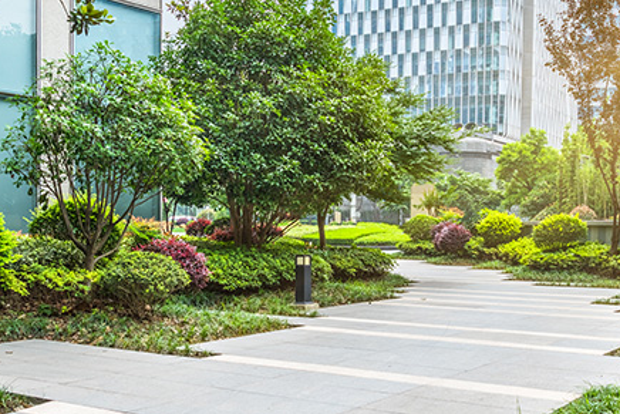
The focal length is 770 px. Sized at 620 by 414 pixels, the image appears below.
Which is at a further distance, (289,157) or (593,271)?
(593,271)

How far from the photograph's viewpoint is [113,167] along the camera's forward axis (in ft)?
35.9

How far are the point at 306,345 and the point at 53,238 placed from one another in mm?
5148

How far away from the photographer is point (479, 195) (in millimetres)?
47006

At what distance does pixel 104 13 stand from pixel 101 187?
8.96 feet

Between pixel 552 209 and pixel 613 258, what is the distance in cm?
1395

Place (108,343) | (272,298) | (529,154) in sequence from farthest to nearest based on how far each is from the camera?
(529,154)
(272,298)
(108,343)

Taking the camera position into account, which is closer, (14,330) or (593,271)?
(14,330)

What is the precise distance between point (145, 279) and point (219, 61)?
20.7 ft

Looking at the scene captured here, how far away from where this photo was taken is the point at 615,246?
20634 mm

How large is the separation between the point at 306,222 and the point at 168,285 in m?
41.0

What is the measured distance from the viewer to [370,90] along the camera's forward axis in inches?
615

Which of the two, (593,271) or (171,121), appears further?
(593,271)

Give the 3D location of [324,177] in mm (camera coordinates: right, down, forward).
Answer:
(289, -555, 14557)

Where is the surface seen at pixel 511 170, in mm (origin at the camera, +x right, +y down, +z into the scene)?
(12236, -2219, 46591)

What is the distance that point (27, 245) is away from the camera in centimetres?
1093

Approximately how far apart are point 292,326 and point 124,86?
4131 mm

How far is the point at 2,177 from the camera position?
1384cm

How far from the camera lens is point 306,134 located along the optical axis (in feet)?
45.8

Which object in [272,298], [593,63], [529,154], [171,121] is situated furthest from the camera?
[529,154]

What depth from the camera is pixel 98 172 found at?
11.1 meters

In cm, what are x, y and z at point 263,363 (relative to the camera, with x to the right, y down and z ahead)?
(-47, 160, 782)

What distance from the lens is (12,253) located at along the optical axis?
981cm
